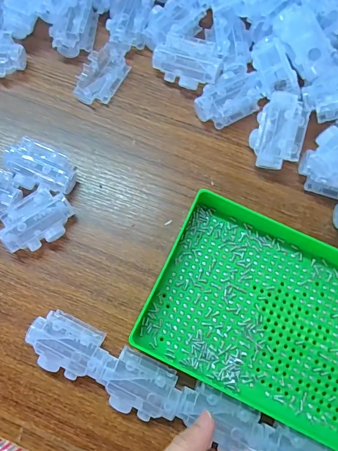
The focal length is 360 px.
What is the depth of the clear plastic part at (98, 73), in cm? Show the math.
Endpoints: (118, 42), (87, 104)
True size ≈ 7.5 cm
Apparent size = sqrt((118 - 87)^2 + (104 - 42)^2) = 69 px
Depth = focal length * true size / apparent size = 360 * 7.5 / 69 = 39.1 cm
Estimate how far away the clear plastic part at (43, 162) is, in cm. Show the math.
Endpoints: (3, 152), (75, 183)
True size ≈ 7.7 cm
Apparent size = sqrt((75 - 3)^2 + (183 - 152)^2) = 78 px
Depth = focal length * true size / apparent size = 360 * 7.7 / 78 = 35.5 cm
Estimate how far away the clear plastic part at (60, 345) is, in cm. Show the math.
Endpoints: (29, 326), (91, 359)
True size ≈ 6.1 cm
Apparent size = sqrt((91 - 29)^2 + (359 - 326)^2) = 70 px
Depth = focal length * true size / apparent size = 360 * 6.1 / 70 = 31.4 cm
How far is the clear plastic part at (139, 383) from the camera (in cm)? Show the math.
Endpoints: (103, 370), (177, 407)
True size ≈ 7.1 cm
Apparent size = sqrt((177 - 103)^2 + (407 - 370)^2) = 83 px
Depth = focal length * true size / apparent size = 360 * 7.1 / 83 = 30.8 cm
